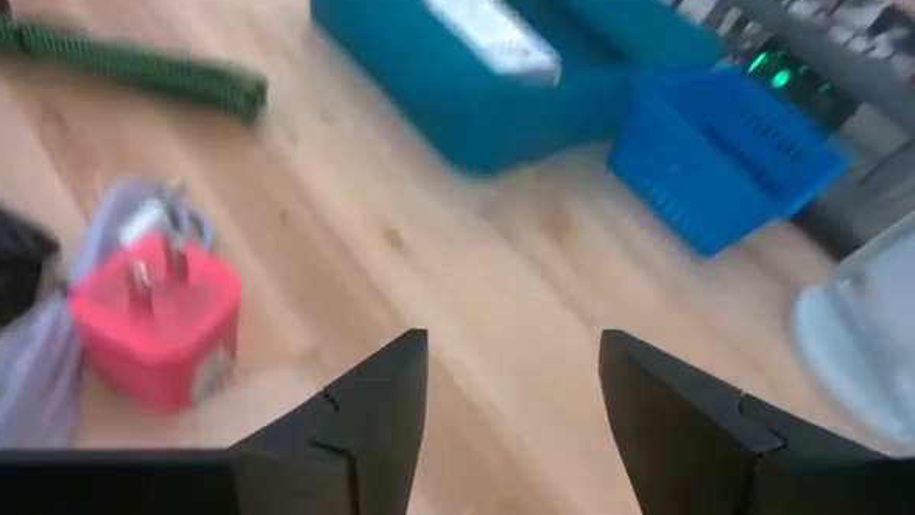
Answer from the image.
Q1. The pink plug at (155, 328) sideways from the fingers: how far? Use inches. Answer in JSON. Positive means right.
A1. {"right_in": -4}

